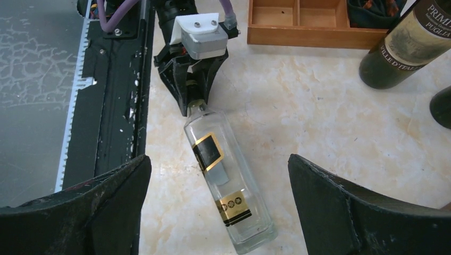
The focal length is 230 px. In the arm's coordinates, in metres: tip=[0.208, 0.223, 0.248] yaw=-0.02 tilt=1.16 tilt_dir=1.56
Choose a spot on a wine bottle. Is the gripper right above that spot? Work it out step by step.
Wine bottle: at (440, 102)
Where the gripper would land: (225, 180)
Gap right in the image: about 0.352 m
Gap up in the image: about 0.127 m
Image right, in the arm's axes = (cos(yaw), sin(yaw)) = (cos(-0.02), sin(-0.02)) = (1.000, -0.020)
Image up, in the arm's axes = (-sin(yaw), cos(yaw)) = (0.020, 1.000)
Move = gap right * image right + gap up * image up = 0.352 * (1.000, -0.020) + 0.127 * (0.020, 1.000) = (0.355, 0.120) m
Target = tip + move = (0.208, 0.223) + (0.355, 0.120) = (0.563, 0.343) m
Length of the move = sqrt(0.355^2 + 0.120^2) = 0.375 m
Lined up (within 0.02 m)? 0.375 >= 0.02, so no
